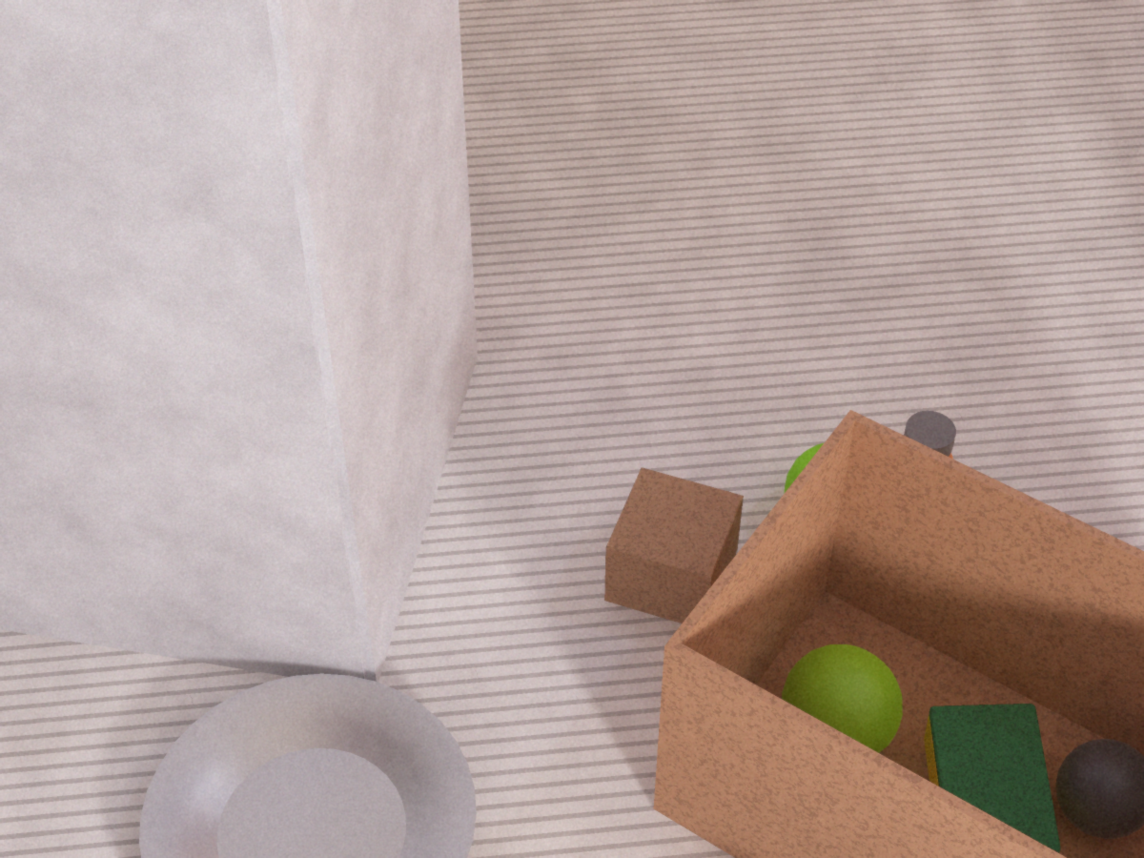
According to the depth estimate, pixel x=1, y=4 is 31.6 inches from the camera.
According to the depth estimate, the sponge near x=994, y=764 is 42.3 inches from the camera.
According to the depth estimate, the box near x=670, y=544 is 45.9 inches from the camera.
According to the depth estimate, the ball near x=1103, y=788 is 41.7 inches from the camera.
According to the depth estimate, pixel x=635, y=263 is 55.6 inches from the camera.
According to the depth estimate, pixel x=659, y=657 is 46.5 inches from the camera.
